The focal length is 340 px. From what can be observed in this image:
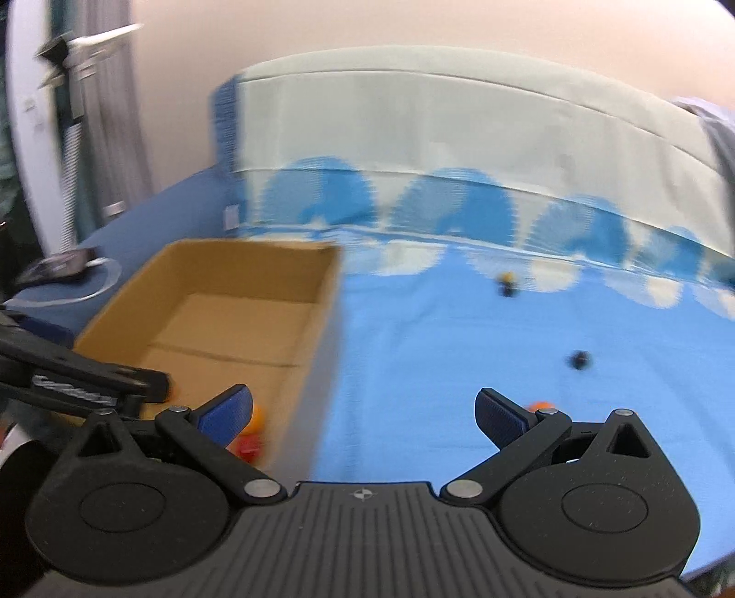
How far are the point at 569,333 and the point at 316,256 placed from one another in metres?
0.414

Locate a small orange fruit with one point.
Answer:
(540, 405)

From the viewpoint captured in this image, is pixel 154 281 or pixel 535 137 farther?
pixel 535 137

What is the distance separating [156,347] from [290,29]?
2.648 feet

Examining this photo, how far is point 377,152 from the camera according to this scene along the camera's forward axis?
25.56 inches

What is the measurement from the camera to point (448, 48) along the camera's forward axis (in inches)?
21.18

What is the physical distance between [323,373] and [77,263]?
0.384 meters

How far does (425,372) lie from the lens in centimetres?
44.4

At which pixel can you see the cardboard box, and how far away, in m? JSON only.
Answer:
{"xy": [257, 275], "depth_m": 0.501}

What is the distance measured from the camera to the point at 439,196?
66.4 cm

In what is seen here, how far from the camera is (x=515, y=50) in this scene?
589 millimetres

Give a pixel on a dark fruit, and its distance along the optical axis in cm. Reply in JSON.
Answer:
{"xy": [579, 360], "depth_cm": 42.6}

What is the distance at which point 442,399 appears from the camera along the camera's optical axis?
407 millimetres

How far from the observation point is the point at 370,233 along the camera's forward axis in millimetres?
721

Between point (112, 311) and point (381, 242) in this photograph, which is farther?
point (381, 242)

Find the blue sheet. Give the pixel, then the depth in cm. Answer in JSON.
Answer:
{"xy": [437, 349], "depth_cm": 47.6}

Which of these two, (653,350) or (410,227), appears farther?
(410,227)

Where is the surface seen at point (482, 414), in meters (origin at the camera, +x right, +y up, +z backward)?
(0.044, -0.040, -0.120)

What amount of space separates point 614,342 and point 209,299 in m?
0.679

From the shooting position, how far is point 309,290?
1.655 ft

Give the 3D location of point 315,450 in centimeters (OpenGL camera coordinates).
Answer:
(-5.2, -15.1, -34.3)
